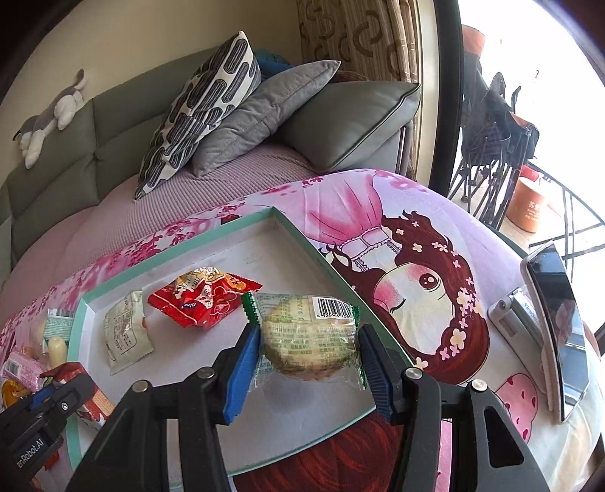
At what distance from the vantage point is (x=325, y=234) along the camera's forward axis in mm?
266

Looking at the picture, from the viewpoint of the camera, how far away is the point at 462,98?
1.717 feet

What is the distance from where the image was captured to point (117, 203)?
1.436 ft

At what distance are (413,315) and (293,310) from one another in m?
0.110

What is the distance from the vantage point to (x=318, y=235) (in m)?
0.266

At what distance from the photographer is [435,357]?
0.149 meters

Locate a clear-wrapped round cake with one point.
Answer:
(306, 337)

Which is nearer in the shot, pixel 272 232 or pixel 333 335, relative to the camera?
pixel 333 335

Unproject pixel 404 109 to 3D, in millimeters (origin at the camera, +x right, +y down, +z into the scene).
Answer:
(206, -331, 375)

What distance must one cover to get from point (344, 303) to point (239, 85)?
456 millimetres

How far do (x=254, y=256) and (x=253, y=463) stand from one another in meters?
0.198

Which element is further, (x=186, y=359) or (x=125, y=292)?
(x=125, y=292)

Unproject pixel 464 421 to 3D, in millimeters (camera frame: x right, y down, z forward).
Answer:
(53, 52, 52)

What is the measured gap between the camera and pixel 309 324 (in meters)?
0.118

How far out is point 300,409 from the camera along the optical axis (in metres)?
0.135

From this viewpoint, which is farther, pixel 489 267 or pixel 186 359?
pixel 489 267

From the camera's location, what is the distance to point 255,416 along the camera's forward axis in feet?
0.436

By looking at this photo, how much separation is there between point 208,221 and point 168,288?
16.1cm
